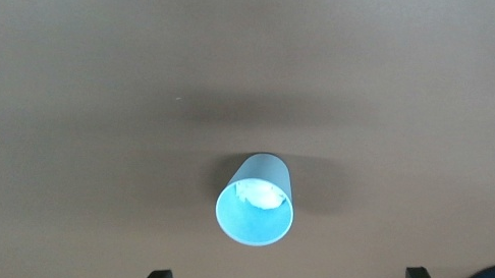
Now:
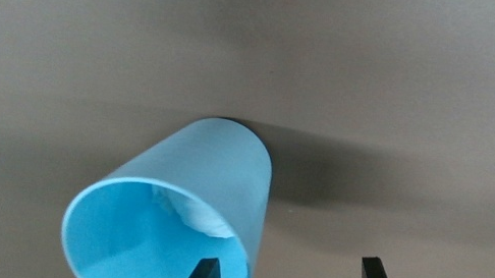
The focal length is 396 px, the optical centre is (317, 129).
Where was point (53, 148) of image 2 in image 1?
[177, 177]
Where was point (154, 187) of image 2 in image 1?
[238, 190]
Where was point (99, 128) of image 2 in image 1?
[203, 165]
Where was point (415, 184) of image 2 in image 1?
[360, 176]
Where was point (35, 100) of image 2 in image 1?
[170, 154]
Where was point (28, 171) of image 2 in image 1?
[162, 191]
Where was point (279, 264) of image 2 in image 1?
[298, 225]
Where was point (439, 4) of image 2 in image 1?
[360, 98]
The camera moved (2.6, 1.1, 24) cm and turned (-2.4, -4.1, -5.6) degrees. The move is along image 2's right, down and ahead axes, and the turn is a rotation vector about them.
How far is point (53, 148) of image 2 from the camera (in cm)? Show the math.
Same point in image 1: (177, 177)
Lens distortion: small
With the camera's turn undone = (177, 177) rotated by (2.4, 4.1, 5.6) degrees = (205, 147)
Parallax in x = 205 - 53 = 152 px
Pixels from centre = 205 - 317 = -112 px
Depth = (focal length * move right - pixels from centre * move ahead) / parallax = (396 * 2.6 - (-112) * 24) / 152 = (1029.6 - (-2688)) / 152 = 3717.6 / 152 = 24.5 cm
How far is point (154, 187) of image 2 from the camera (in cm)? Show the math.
Same point in image 1: (238, 190)
Lens distortion: small
With the camera's turn undone = (238, 190) rotated by (2.4, 4.1, 5.6) degrees = (263, 166)
Parallax in x = 263 - 154 = 109 px
Pixels from centre = 263 - 317 = -54 px
Depth = (focal length * move right - pixels from centre * move ahead) / parallax = (396 * 2.6 - (-54) * 24) / 109 = (1029.6 - (-1296)) / 109 = 2325.6 / 109 = 21.3 cm
